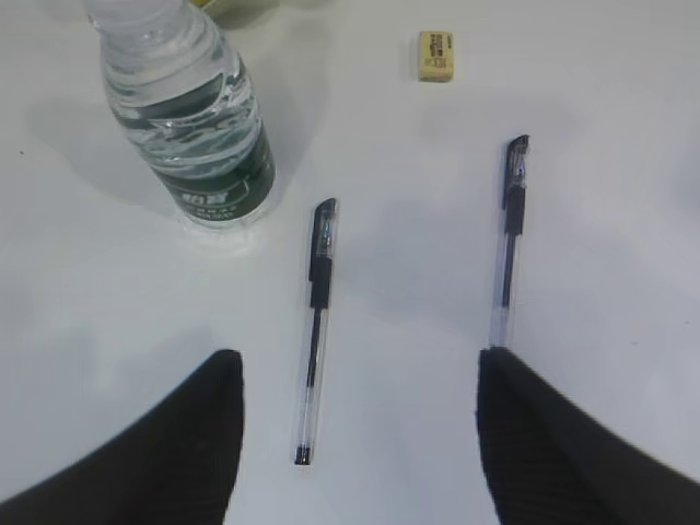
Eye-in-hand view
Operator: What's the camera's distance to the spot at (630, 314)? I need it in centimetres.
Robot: Estimated at 31.5 centimetres.
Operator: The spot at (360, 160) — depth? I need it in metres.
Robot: It's about 0.343 metres away.
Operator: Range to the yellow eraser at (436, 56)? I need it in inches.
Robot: Depth: 14.0 inches.
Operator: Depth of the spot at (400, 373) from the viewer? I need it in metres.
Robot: Somewhere near 0.300 metres.
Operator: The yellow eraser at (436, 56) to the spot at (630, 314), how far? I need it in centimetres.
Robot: Roughly 20.0 centimetres in a straight line.
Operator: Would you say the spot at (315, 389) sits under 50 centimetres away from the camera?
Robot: yes
